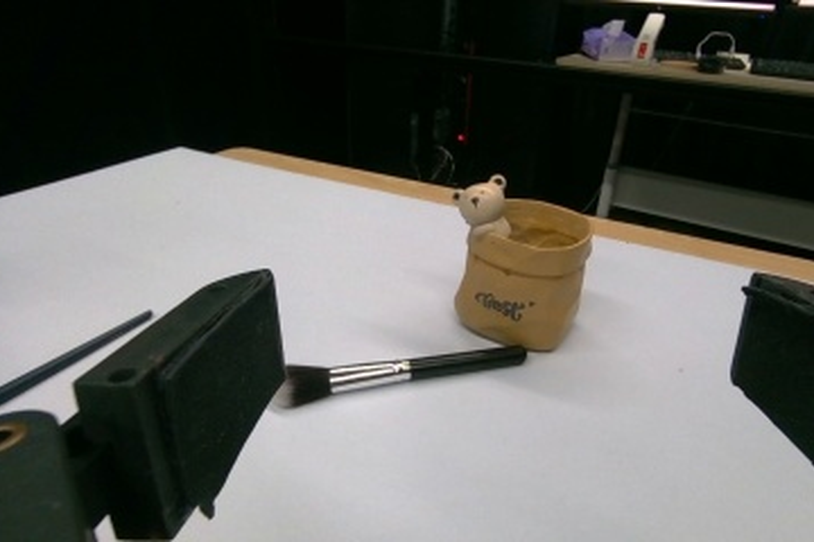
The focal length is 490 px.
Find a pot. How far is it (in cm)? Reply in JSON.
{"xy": [523, 283], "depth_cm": 29.2}
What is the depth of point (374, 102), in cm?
155.3
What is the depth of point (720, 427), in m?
0.27
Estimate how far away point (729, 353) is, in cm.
32.6
